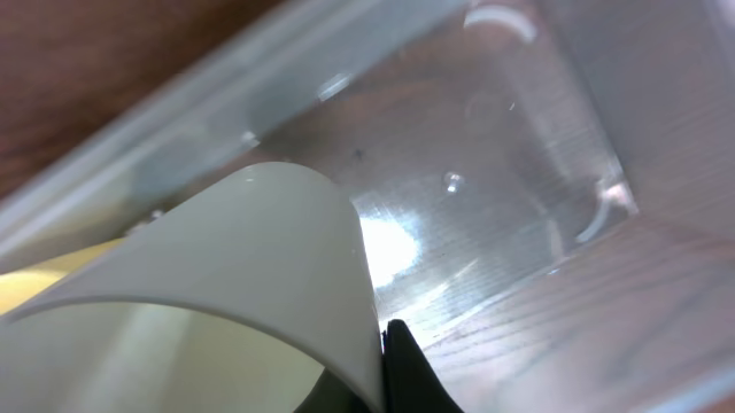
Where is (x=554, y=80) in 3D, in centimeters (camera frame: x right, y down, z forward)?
(9.8, -6.8, 19.8)

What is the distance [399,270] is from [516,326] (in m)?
0.084

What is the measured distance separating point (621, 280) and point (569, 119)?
0.351 feet

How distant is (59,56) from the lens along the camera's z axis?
18.7cm

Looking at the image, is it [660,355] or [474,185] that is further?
[660,355]

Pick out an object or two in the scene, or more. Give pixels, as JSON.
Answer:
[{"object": "white cup", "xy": [230, 264]}]

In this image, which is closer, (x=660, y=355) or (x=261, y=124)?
(x=261, y=124)

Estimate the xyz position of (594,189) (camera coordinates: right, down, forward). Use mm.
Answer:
(128, -10, 213)

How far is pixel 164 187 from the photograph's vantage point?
0.670 feet

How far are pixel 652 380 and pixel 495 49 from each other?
0.782 feet

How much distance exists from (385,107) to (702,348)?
0.258 m

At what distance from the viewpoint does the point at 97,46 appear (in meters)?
0.187

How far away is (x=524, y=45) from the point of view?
0.193m

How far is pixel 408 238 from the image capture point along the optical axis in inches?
8.50

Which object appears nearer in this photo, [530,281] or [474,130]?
[474,130]

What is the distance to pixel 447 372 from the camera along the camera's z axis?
0.239 meters

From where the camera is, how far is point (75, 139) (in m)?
0.197

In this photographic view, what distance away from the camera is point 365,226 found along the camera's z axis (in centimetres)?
21.3
